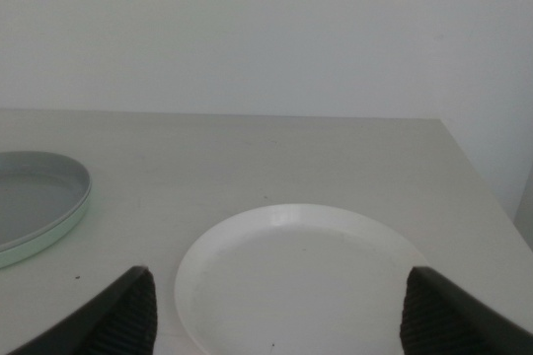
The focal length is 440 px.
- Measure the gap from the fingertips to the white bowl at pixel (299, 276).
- The fingertips are 23.1 centimeters from the white bowl at pixel (299, 276).
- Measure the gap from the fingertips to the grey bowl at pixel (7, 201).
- The fingertips are 41.5 centimeters from the grey bowl at pixel (7, 201).
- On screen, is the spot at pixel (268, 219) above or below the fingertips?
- The spot at pixel (268, 219) appears above the fingertips in the picture.
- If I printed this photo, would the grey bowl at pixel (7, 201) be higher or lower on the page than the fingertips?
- The grey bowl at pixel (7, 201) is higher in the photo.
